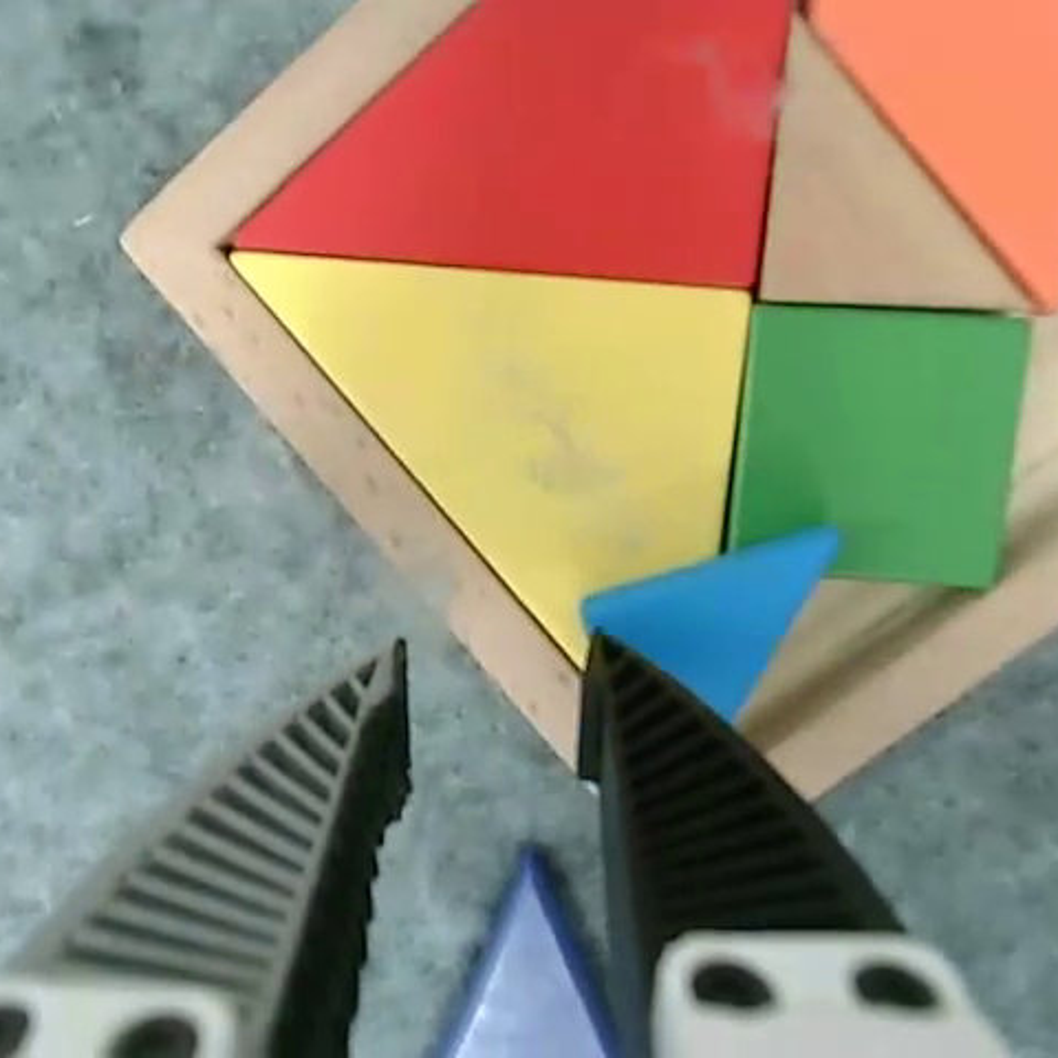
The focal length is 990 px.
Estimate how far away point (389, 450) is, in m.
0.137
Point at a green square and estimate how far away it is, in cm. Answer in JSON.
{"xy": [880, 441], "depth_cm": 13.1}
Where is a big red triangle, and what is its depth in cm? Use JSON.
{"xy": [543, 133], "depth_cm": 12.6}
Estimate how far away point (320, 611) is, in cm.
15.0
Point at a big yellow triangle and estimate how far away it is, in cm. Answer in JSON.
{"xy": [521, 408], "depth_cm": 13.3}
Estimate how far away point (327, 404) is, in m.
0.136
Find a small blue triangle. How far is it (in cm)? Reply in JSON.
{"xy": [719, 618], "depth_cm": 13.2}
